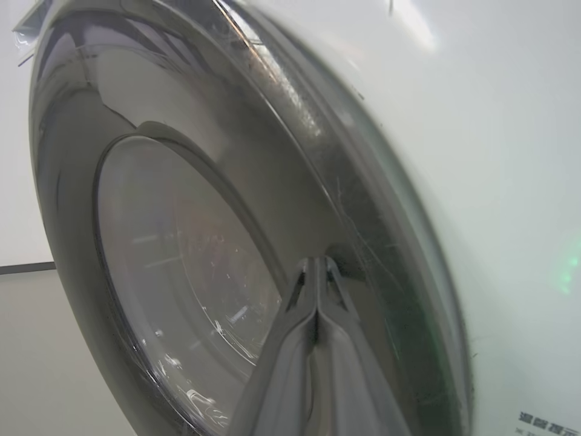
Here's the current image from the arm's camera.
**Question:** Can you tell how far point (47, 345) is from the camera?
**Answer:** Point (47, 345) is at a depth of 89.9 cm.

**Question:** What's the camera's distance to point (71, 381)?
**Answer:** The camera sees point (71, 381) at a depth of 78.4 cm.

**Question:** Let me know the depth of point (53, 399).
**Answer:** The distance from the camera to point (53, 399) is 73.5 cm.

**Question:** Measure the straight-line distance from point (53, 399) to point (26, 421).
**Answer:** The Euclidean distance from point (53, 399) to point (26, 421) measures 6.8 cm.

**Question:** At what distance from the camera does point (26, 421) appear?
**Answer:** Point (26, 421) lies at roughly 67.4 cm from the camera.

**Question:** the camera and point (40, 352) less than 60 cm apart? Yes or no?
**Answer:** no

